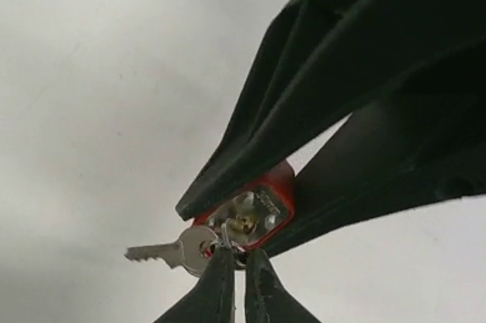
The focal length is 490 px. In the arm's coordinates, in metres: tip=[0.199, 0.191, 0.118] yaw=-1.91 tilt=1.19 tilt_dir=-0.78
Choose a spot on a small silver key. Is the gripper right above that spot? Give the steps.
Small silver key: pixel (166, 253)
Spot straight below the gripper: (65, 261)
Gap right in the image ≈ -0.010 m (measured in the arm's xy plane; from this camera angle, the point appears right of the landing spot)
Gap up in the image ≈ 0.003 m
Image right, in the arm's axes = (cos(yaw), sin(yaw)) = (cos(-1.91), sin(-1.91)) = (-0.333, -0.943)
Image up, in the arm's axes = (-sin(yaw), cos(yaw)) = (0.943, -0.333)
Move = gap right × image right + gap up × image up = -0.010 × (-0.333, -0.943) + 0.003 × (0.943, -0.333) = (0.006, 0.008) m
New position = tip + move = (0.199, 0.191) + (0.006, 0.008) = (0.205, 0.199) m
Length of the move = √(0.006² + 0.008²) = 0.010 m
Lined up (within 0.02 m)? 0.010 < 0.02, so yes
